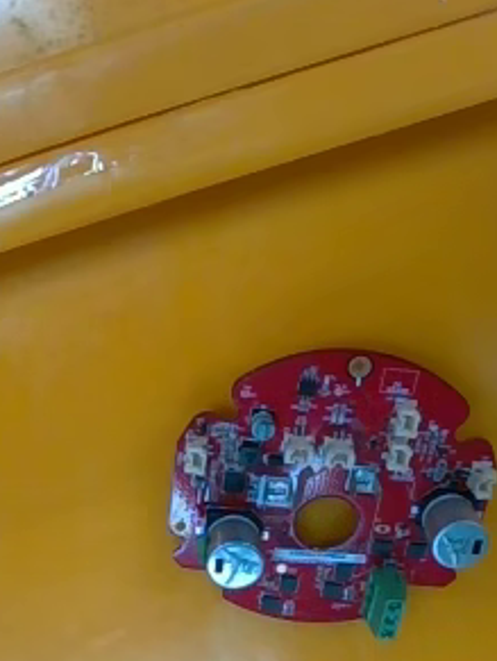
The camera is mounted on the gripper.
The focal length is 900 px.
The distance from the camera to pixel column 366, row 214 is 245 mm.
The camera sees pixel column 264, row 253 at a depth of 245 mm.
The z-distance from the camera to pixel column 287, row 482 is 248 mm.
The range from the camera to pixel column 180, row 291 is 245 mm.
